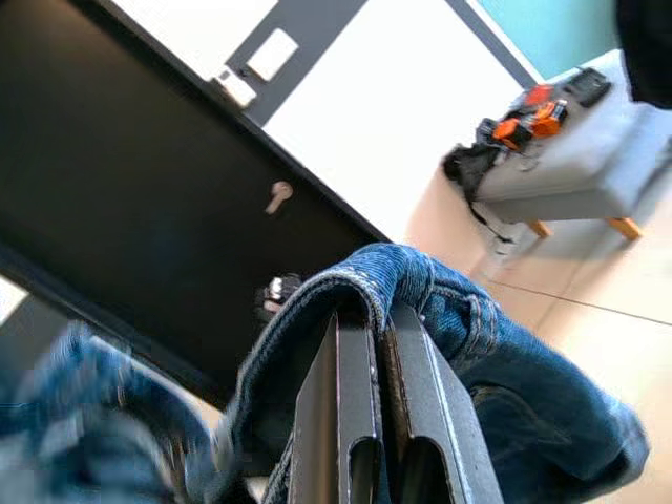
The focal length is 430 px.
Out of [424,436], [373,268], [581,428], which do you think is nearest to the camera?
[424,436]

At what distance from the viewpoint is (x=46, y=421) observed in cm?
21.9

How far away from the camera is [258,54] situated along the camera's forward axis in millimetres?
1303

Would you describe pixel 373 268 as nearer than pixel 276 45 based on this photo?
Yes

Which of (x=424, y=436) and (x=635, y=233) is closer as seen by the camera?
(x=424, y=436)

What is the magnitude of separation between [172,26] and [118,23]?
0.520 ft

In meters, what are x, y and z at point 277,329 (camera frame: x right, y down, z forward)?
(-0.014, 0.020, 0.101)

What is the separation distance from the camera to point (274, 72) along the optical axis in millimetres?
1320

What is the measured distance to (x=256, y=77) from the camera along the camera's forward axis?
1.31 metres

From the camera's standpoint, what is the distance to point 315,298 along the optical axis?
0.10m

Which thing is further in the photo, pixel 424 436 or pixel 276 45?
pixel 276 45

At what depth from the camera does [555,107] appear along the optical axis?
3.805ft

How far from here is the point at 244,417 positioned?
0.374 ft

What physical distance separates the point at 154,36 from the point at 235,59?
9.27 inches

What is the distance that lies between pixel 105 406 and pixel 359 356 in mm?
211

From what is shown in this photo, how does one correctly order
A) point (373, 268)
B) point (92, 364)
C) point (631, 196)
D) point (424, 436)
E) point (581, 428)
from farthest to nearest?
point (631, 196)
point (92, 364)
point (581, 428)
point (373, 268)
point (424, 436)

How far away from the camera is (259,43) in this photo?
1.30 metres

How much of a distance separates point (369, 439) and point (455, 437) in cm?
1.4

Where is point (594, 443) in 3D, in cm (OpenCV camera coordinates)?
(9.0, 6.8, 14.6)

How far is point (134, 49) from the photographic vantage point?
1.26 meters

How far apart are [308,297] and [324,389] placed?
2.7cm

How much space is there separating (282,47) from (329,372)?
4.612ft

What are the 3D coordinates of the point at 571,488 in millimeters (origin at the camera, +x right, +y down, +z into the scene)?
(88, 90, 157)
